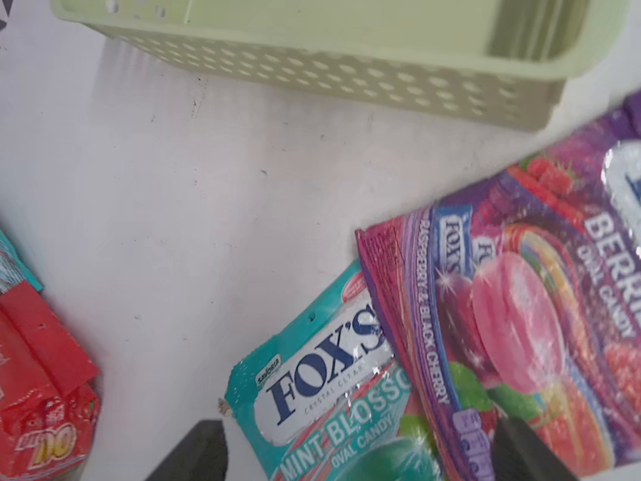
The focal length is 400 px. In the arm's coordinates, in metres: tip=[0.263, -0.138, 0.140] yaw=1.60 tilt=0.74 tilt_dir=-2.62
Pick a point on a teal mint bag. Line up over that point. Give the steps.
Teal mint bag: pixel (323, 403)
Going straight down, the gripper lands at: (425, 343)
Gap right in the image ≈ -0.062 m
Gap up in the image ≈ -0.036 m
Image right, in the arm's axes = (cos(yaw), sin(yaw)) = (cos(1.60), sin(1.60)) = (-0.029, 1.000)
Image up, in the arm's axes = (-sin(yaw), cos(yaw)) = (-1.000, -0.029)
Move = gap right · image right + gap up · image up = -0.062 · (-0.029, 1.000) + (-0.036) · (-1.000, -0.029) = (0.038, -0.061) m
Goal = tip + move = (0.263, -0.138) + (0.038, -0.061) = (0.301, -0.199) m
Distance to move = √(0.038² + (-0.061)²) = 0.072 m
Lined up before the move (within 0.02 m)? 0.072 ≥ 0.02, so no
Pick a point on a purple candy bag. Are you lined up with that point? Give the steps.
Purple candy bag: pixel (594, 298)
Going straight down, the gripper lands at: (425, 343)
Gap right in the image ≈ 0.071 m
Gap up in the image ≈ 0.022 m
Image right, in the arm's axes = (cos(yaw), sin(yaw)) = (cos(1.60), sin(1.60)) = (-0.029, 1.000)
Image up, in the arm's axes = (-sin(yaw), cos(yaw)) = (-1.000, -0.029)
Move = gap right · image right + gap up · image up = 0.071 · (-0.029, 1.000) + 0.022 · (-1.000, -0.029) = (-0.024, 0.070) m
Goal = tip + move = (0.263, -0.138) + (-0.024, 0.070) = (0.239, -0.068) m
Distance to move = √((-0.024)² + 0.070²) = 0.074 m
Lined up (within 0.02 m)? 0.074 ≥ 0.02, so no
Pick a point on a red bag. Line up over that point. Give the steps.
Red bag: pixel (3, 401)
Going straight down, the gripper lands at: (425, 343)
Gap right in the image ≈ -0.257 m
Gap up in the image ≈ -0.041 m
Image right, in the arm's axes = (cos(yaw), sin(yaw)) = (cos(1.60), sin(1.60)) = (-0.029, 1.000)
Image up, in the arm's axes = (-sin(yaw), cos(yaw)) = (-1.000, -0.029)
Move = gap right · image right + gap up · image up = -0.257 · (-0.029, 1.000) + (-0.041) · (-1.000, -0.029) = (0.048, -0.256) m
Goal = tip + move = (0.263, -0.138) + (0.048, -0.256) = (0.311, -0.394) m
Distance to move = √(0.048² + (-0.256)²) = 0.260 m
Lined up before the move (within 0.02 m)? 0.260 ≥ 0.02, so no
